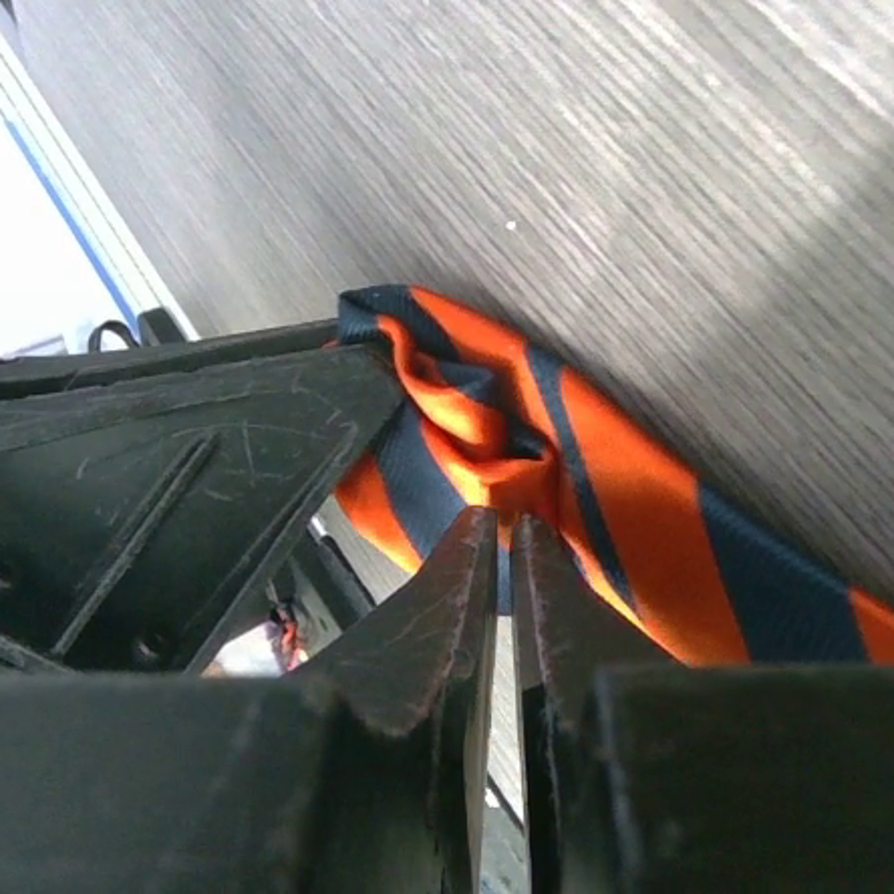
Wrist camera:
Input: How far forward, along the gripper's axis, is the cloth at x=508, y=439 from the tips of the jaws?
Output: 1.0 centimetres
